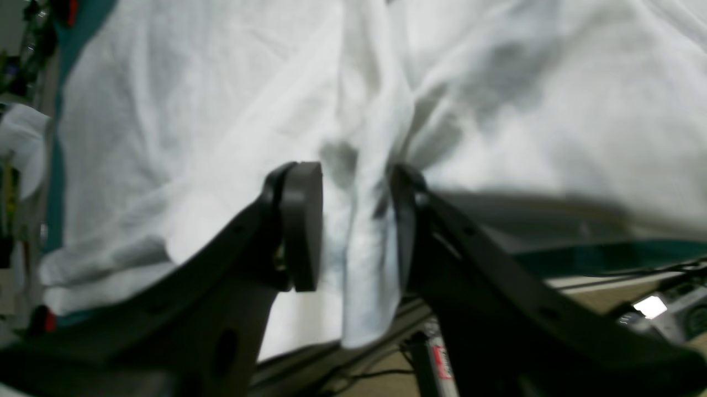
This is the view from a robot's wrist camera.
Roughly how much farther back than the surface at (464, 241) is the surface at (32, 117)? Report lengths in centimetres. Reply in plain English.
The difference in camera distance, the surface at (32, 117) minus the surface at (464, 241), is 62.1 centimetres.

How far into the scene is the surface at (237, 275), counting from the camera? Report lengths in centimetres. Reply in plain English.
Looking through the camera, the surface at (237, 275) is about 7.2 centimetres away.

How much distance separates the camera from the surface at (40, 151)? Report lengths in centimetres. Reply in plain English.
The camera depth at the surface at (40, 151) is 71.6 centimetres.

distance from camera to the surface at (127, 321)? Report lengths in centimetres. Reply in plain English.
The surface at (127, 321) lies at roughly 5.1 centimetres from the camera.

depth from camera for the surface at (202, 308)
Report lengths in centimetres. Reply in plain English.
The camera is separated from the surface at (202, 308) by 5.9 centimetres.

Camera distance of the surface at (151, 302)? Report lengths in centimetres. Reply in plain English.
The surface at (151, 302) sits 5.7 centimetres from the camera.

